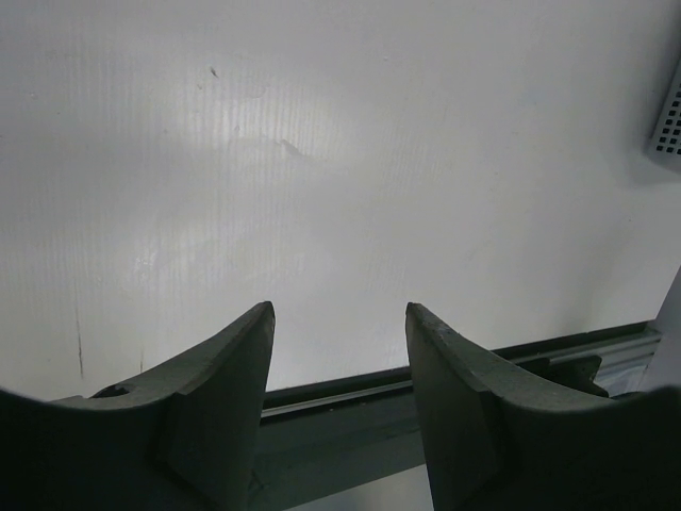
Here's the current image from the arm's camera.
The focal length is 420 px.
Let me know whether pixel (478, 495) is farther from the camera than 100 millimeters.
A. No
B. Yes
A
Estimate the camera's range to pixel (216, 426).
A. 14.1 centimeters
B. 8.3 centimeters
B
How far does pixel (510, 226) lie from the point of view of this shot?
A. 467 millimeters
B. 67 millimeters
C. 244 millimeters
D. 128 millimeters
A
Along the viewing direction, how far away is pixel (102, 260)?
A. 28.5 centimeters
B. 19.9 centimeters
A
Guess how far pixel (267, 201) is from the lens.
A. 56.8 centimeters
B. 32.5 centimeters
B
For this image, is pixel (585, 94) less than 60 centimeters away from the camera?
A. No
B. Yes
B
